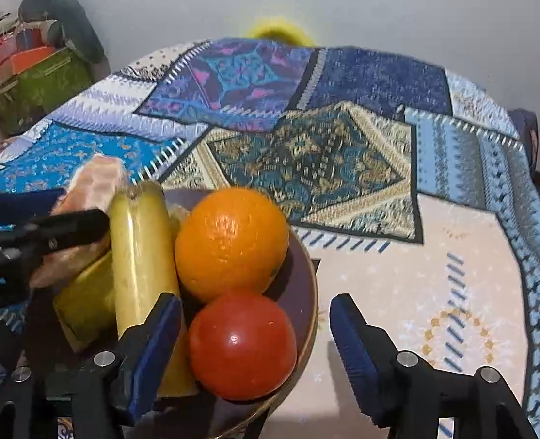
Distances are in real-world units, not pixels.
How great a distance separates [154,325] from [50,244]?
0.066 meters

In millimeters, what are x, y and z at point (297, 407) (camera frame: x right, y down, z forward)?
(16, 97, 134)

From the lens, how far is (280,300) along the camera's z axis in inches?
6.53

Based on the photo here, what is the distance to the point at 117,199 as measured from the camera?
0.141 meters

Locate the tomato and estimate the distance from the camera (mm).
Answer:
(243,345), 110 mm

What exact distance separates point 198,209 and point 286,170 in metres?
0.130

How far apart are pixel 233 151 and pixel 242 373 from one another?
242mm

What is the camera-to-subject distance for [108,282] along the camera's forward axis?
150 millimetres

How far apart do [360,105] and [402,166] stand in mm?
92

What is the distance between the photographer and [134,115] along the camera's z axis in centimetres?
35.8

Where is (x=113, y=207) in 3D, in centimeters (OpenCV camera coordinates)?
(-8.1, -0.6, 14.1)

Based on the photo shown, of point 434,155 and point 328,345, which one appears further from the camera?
point 434,155

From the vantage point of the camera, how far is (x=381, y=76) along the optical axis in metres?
0.358

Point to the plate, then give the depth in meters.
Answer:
(301, 294), 0.163 meters

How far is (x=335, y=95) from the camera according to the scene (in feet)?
1.157

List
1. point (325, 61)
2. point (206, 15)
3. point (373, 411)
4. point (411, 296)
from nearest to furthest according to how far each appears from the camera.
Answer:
point (373, 411) < point (411, 296) < point (325, 61) < point (206, 15)

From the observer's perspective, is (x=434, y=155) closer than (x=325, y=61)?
Yes

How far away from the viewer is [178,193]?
23.1 cm

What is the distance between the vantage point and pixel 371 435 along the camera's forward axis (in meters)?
0.120
